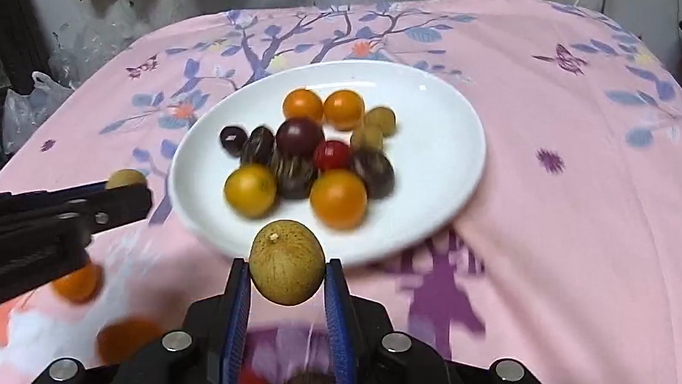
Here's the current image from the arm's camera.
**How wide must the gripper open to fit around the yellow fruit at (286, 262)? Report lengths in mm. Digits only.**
25

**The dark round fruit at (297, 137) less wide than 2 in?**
Yes

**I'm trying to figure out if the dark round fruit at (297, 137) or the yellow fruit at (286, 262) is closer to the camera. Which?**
yellow fruit

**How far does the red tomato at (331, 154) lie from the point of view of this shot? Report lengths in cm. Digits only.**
28.0

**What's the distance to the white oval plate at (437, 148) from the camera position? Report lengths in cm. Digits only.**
29.2

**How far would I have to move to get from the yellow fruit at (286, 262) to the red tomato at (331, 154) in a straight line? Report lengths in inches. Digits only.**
6.7

